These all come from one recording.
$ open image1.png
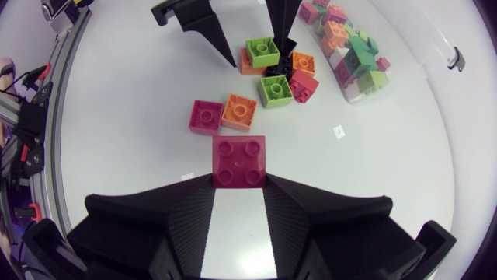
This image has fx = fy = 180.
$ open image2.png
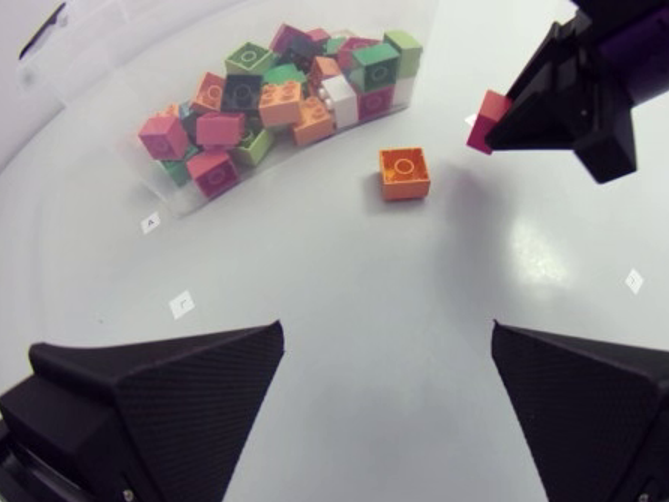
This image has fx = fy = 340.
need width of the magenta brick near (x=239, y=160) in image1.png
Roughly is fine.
3 cm
